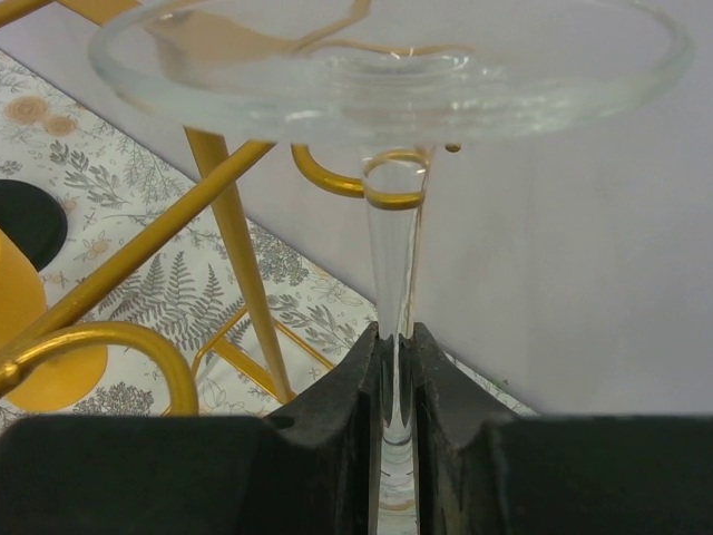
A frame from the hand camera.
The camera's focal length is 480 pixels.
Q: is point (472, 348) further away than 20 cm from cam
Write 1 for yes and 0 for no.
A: 1
